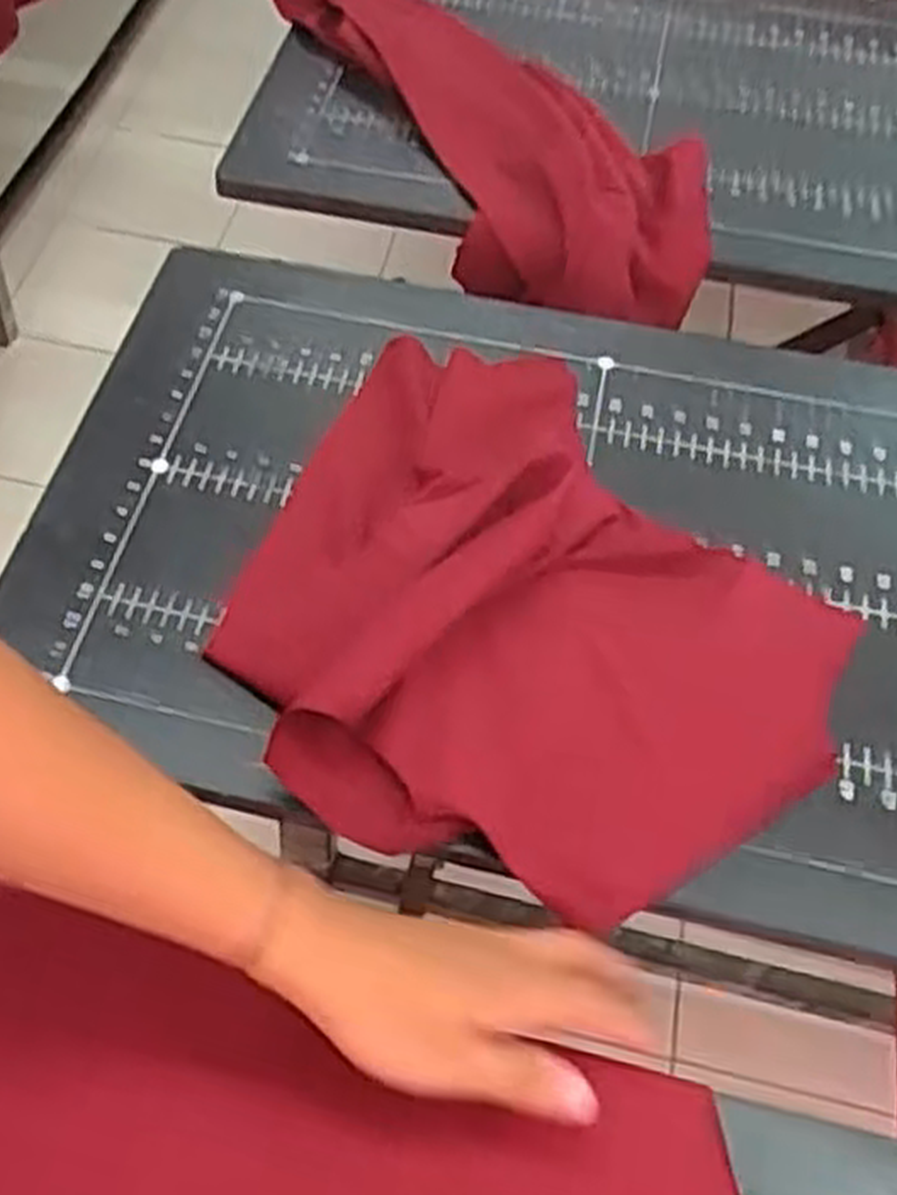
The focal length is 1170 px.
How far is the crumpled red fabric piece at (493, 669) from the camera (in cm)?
62.7
